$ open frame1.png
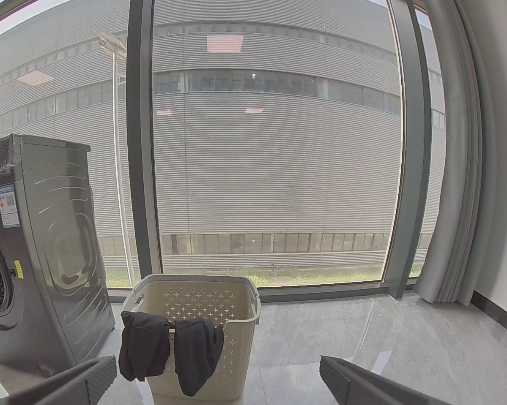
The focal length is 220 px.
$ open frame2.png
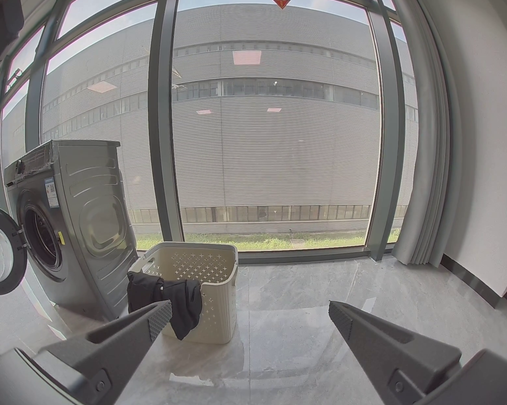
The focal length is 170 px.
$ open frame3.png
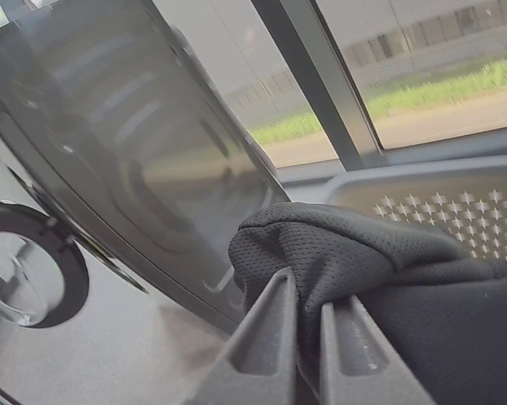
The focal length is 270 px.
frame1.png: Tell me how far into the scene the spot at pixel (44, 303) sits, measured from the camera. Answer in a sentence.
The distance from the camera to the spot at pixel (44, 303) comes out to 15.4 in.
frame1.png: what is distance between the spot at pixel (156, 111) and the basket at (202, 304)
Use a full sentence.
The distance from the spot at pixel (156, 111) to the basket at (202, 304) is 35.5 in.
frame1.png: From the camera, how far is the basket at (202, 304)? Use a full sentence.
The camera sees the basket at (202, 304) at a depth of 27.9 in.
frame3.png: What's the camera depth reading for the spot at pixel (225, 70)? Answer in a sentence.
The distance from the camera to the spot at pixel (225, 70) comes out to 33.9 in.
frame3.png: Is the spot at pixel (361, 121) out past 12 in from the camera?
Yes.
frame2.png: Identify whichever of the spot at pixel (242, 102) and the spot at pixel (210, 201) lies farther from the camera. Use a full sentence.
Of the spot at pixel (242, 102) and the spot at pixel (210, 201), the camera is farther from the spot at pixel (210, 201).
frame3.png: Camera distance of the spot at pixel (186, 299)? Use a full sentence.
The distance from the camera to the spot at pixel (186, 299) is 20.6 in.
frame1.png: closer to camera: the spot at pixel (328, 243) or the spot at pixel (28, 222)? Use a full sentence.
Between the spot at pixel (328, 243) and the spot at pixel (28, 222), the one that comes first in depth is the spot at pixel (28, 222).
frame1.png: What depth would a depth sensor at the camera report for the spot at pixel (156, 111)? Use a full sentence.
The range from the camera to the spot at pixel (156, 111) is 38.6 in.
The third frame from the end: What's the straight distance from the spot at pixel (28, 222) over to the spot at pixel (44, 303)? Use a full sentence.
As the crow flies, the spot at pixel (28, 222) to the spot at pixel (44, 303) is 9.3 in.
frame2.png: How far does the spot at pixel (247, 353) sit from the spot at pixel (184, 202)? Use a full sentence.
The direct distance between the spot at pixel (184, 202) and the spot at pixel (247, 353) works out to 36.5 in.
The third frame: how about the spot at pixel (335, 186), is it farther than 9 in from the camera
Yes.
